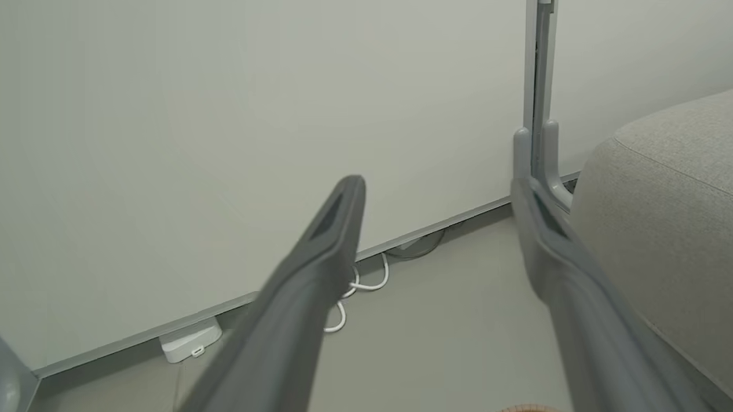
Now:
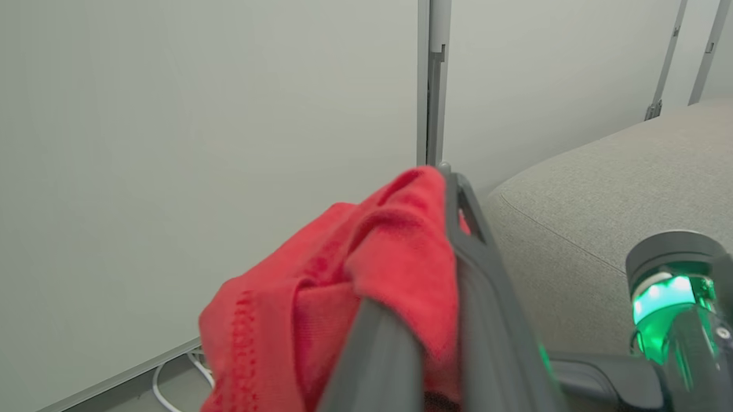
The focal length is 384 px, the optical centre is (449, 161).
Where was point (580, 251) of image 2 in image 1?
[705, 187]
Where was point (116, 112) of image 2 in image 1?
[271, 57]
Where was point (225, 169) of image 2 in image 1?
[354, 112]
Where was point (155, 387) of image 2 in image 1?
hidden
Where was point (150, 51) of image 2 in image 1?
[296, 3]
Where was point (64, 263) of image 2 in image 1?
[232, 184]
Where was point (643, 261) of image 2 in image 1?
moved
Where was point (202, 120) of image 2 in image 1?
[336, 66]
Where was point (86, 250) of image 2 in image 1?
[248, 175]
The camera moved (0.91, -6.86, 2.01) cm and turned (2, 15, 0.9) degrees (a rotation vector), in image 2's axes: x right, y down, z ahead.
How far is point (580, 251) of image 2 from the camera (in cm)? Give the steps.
Same point in image 1: (705, 187)
Lens distortion: small
With the camera's turn undone = (705, 187) rotated by (-2, -15, -0.9) degrees = (580, 194)
Disparity in y = 194 - 251 = -57 px
Pixels from centre = 194 - 161 = 33 px
Depth = (focal length × move down - pixels from centre × move ahead) / disparity = (384 × (-6.86) - 33 × 2.01) / (-57) = (-2634.24 - 66.33) / (-57) = -2700.57 / (-57) = 47.4 cm
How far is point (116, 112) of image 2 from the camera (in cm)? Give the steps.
Same point in image 1: (271, 57)
Lens distortion: too large to triangulate
Depth by eye ≈ 45.2 cm
